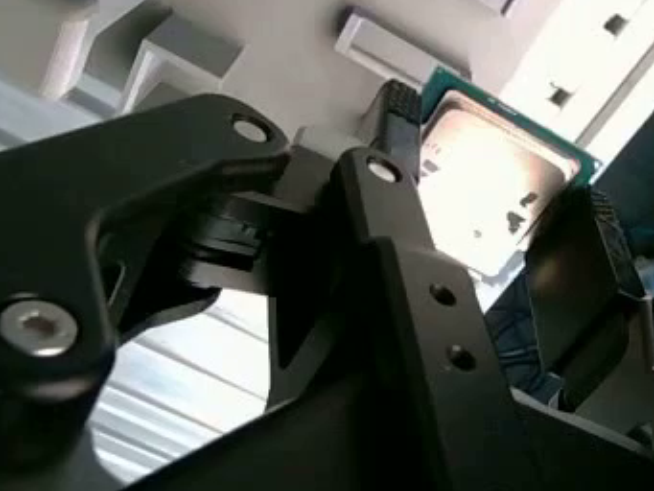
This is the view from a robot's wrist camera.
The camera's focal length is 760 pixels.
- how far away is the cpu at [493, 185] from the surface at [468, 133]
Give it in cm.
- Roughly 1.2 centimeters.
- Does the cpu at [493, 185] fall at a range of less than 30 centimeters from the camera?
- Yes.
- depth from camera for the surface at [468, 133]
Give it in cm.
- Roughly 14.3 centimeters.
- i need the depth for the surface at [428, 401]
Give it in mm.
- Roughly 73 millimeters.
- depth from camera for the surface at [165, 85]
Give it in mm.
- Roughly 344 millimeters.
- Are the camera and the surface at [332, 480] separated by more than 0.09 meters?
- No.
